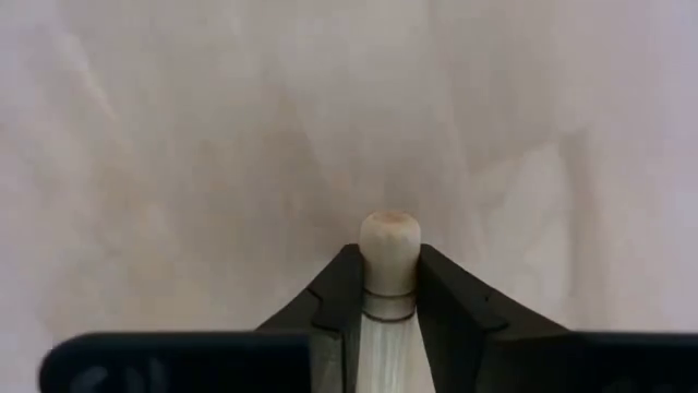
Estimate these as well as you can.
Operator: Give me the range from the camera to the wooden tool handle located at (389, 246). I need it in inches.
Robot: Roughly 3.6 in.
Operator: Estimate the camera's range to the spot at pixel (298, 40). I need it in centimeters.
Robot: Roughly 10.2 cm.
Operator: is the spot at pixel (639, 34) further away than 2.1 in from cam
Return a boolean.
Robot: True
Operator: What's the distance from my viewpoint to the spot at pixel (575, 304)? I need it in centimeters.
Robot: Roughly 13.9 cm.
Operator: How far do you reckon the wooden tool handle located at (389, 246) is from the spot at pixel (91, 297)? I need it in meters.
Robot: Roughly 0.091 m.
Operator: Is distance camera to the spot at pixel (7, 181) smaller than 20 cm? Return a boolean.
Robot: True
